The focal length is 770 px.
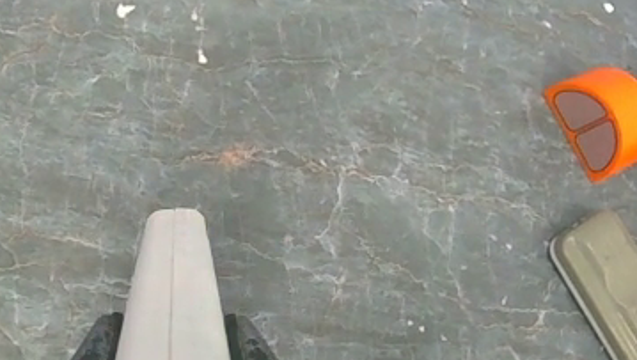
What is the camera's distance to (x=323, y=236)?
0.407 meters

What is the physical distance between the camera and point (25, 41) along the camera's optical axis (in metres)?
0.370

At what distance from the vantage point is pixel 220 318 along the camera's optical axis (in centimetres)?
12.5

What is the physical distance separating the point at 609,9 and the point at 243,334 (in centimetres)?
48.1

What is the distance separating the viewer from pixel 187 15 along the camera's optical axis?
41.3cm

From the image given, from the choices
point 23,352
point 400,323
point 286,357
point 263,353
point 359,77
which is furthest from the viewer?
point 359,77

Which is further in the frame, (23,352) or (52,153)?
(52,153)

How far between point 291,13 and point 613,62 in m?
0.221

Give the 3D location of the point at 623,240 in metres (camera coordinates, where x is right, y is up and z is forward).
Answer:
(0.167, -0.035, 0.461)

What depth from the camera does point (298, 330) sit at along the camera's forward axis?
385mm

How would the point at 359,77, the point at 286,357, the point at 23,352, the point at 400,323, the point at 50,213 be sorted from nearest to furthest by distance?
the point at 23,352, the point at 50,213, the point at 286,357, the point at 400,323, the point at 359,77

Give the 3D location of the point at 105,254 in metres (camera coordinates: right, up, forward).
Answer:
(-0.102, -0.035, 0.355)

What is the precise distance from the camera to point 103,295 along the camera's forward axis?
0.348 m

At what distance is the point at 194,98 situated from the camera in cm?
40.0

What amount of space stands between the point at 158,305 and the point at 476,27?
0.404m

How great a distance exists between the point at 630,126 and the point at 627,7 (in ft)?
0.401

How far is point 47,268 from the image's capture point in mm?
340

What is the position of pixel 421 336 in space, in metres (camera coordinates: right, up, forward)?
(0.052, -0.083, 0.414)

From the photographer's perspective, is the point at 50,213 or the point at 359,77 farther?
the point at 359,77

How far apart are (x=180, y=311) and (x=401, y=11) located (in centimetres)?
37.8

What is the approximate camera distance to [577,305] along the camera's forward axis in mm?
462
